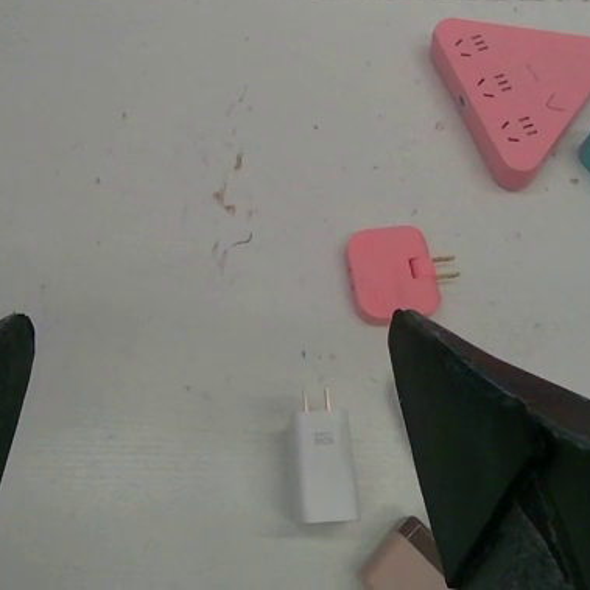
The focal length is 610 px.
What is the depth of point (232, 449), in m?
0.368
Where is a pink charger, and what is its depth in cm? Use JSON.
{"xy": [394, 274], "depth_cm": 40.4}
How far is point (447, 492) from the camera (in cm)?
10.9
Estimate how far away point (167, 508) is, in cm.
35.3
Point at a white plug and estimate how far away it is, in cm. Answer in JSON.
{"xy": [321, 433], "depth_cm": 32.2}
